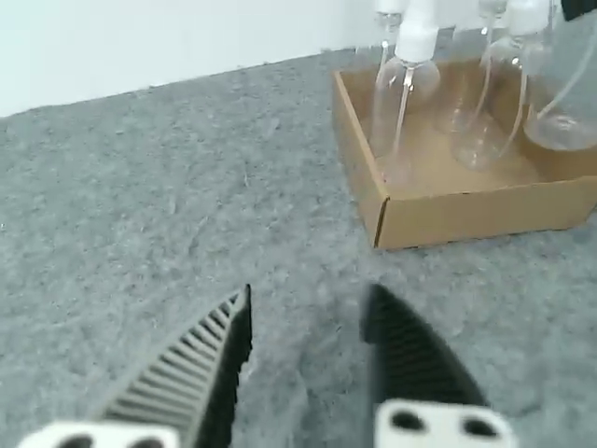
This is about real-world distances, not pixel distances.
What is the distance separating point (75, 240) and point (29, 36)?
0.724 ft

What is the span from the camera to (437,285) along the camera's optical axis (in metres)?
0.27

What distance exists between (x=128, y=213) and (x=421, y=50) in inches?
9.55

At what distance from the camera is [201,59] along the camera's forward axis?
46.4 centimetres

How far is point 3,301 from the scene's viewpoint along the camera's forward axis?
0.29 meters

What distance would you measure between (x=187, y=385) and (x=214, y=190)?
0.868ft

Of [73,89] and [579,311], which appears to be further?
[73,89]

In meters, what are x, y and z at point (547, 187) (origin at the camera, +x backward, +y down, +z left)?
(-0.265, -0.026, -0.157)

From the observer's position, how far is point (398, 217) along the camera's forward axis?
0.27m

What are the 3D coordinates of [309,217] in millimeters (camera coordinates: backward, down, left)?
(-318, -8, -9)

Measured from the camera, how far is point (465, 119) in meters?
0.38

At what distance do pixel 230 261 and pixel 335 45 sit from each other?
326 millimetres

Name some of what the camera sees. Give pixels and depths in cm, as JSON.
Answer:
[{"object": "box", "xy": [466, 213], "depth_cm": 27.1}]

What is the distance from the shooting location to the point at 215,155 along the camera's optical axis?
1.203 ft

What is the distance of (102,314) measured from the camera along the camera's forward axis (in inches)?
10.96

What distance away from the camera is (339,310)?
0.26 meters

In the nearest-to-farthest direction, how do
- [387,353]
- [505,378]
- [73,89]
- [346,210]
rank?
[387,353] → [505,378] → [346,210] → [73,89]

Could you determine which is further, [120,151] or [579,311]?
[120,151]
